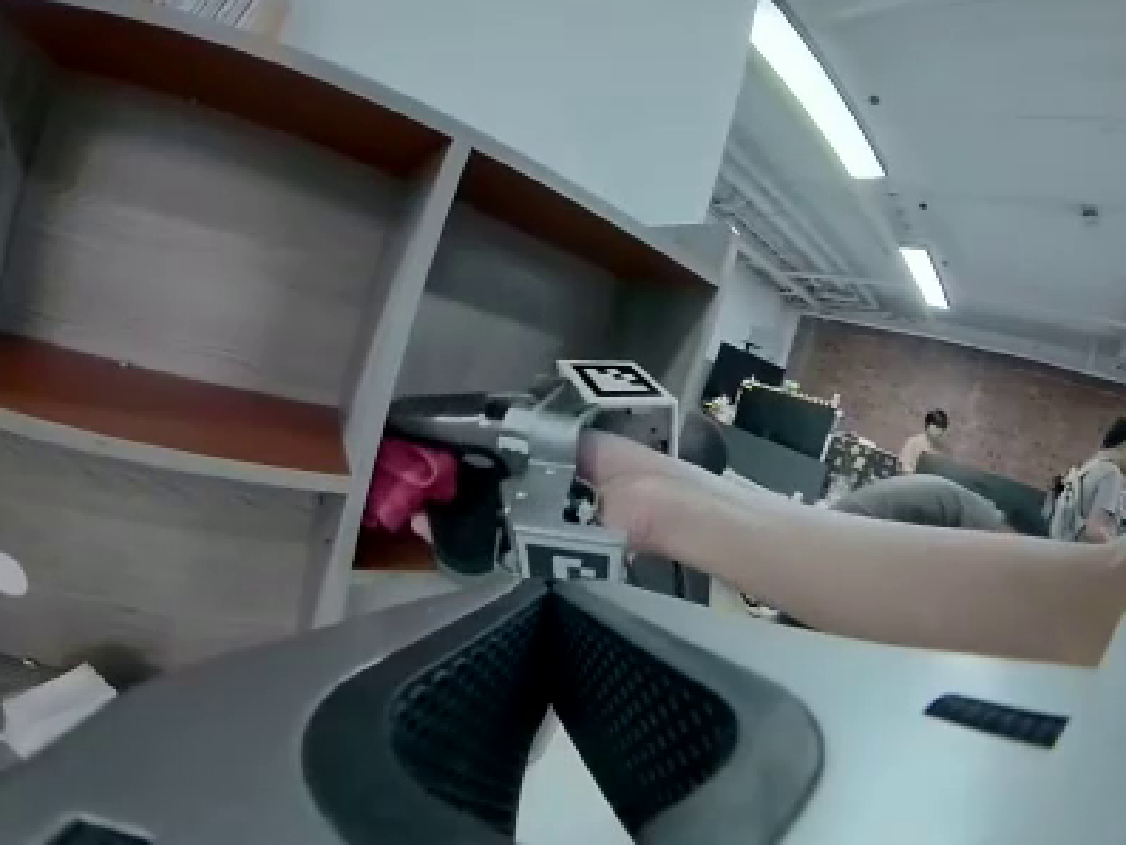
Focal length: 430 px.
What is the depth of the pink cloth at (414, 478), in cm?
26.8
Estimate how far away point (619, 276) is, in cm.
46.5
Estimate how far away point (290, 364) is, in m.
0.313
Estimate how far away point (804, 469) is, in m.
2.126
